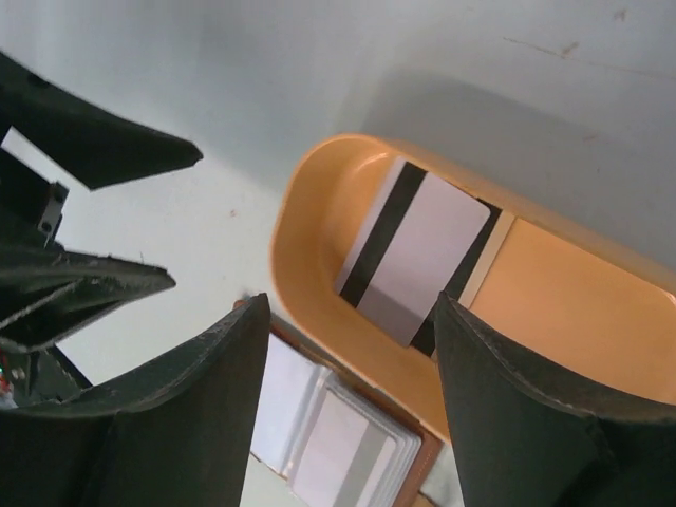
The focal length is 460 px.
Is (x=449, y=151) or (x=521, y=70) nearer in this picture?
(x=521, y=70)

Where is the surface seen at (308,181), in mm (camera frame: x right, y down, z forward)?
(-14, -35, 221)

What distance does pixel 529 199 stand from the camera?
0.639 ft

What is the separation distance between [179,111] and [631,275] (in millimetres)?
286

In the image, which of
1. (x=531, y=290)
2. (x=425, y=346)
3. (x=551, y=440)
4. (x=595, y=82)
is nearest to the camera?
(x=551, y=440)

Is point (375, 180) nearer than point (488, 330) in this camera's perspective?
No

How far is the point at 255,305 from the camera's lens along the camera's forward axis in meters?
0.13

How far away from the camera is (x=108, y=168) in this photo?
0.828 feet

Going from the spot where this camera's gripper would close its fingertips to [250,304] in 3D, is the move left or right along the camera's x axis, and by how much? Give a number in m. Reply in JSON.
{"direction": "left", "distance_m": 0.029}

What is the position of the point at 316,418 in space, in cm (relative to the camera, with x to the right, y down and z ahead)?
(-1.3, 9.9, 27.2)

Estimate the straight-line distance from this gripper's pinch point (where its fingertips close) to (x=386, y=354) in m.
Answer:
0.09

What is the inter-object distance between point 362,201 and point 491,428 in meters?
0.16

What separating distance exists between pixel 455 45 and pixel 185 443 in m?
0.19

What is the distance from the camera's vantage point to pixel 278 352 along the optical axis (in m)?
0.28

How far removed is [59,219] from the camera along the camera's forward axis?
0.26 m

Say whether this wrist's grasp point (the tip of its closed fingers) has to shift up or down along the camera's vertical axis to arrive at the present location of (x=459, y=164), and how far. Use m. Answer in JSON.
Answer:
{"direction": "up", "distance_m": 0.058}

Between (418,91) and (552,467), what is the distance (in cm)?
18.9

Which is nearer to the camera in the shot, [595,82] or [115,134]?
[595,82]

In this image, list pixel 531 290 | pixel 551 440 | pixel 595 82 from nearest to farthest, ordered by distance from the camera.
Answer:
1. pixel 551 440
2. pixel 595 82
3. pixel 531 290

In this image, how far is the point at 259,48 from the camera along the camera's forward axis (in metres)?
0.27

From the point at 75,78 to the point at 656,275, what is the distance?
0.43 meters

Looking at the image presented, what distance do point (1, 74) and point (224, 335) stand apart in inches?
7.74

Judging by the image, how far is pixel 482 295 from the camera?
208 mm

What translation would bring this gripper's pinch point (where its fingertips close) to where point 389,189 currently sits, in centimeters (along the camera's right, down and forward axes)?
(2.1, -4.8, 7.5)

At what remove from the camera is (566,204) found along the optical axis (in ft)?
0.61

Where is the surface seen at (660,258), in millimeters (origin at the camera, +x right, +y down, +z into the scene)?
(126, 2, 171)

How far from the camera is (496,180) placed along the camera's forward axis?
7.94 inches
